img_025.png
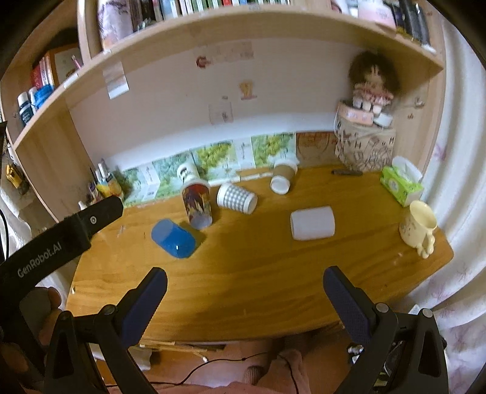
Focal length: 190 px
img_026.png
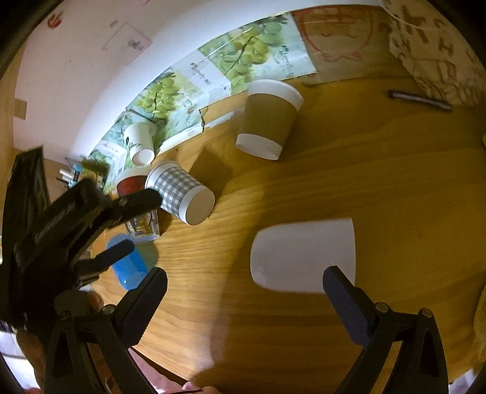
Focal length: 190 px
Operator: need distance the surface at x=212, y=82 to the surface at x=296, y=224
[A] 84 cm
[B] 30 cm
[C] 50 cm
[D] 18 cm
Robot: B
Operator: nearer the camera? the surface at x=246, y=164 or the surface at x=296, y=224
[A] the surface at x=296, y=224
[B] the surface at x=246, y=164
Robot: A
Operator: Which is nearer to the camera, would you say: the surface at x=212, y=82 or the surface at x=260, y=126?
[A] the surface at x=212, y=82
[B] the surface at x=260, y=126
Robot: B
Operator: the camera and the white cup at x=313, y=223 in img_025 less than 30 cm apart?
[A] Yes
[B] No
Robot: B
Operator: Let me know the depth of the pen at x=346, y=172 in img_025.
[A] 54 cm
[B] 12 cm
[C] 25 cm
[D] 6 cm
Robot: A
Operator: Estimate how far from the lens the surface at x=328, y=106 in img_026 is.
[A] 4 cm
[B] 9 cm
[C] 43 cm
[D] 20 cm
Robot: D
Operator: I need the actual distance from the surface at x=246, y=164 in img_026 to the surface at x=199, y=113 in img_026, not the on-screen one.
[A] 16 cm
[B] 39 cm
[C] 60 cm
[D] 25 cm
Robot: A
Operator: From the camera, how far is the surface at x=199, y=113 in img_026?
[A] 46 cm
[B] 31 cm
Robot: B
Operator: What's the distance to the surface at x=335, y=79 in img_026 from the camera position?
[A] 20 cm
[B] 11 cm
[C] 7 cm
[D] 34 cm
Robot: A
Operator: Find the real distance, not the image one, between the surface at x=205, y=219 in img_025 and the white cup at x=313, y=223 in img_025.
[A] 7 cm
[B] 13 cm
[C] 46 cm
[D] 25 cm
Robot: D
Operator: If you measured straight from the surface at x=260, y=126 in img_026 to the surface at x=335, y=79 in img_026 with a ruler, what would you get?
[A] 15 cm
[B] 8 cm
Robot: A
